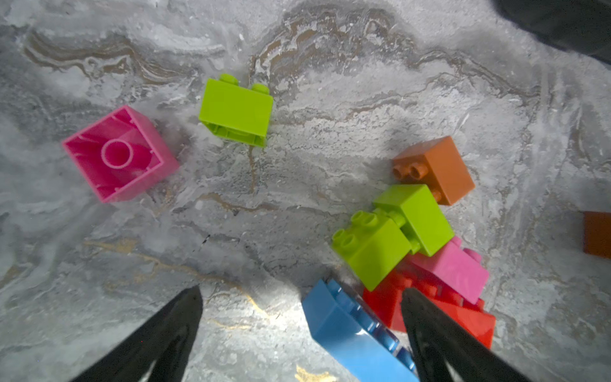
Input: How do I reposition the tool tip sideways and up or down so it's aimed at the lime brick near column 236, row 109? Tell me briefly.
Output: 3.1 cm to the left and 7.0 cm up.
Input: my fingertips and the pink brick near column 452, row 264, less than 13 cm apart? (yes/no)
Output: yes
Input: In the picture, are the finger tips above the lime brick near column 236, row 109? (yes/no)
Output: No.
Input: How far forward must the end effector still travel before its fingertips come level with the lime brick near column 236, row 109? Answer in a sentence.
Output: The lime brick near column 236, row 109 is 4.3 cm ahead.
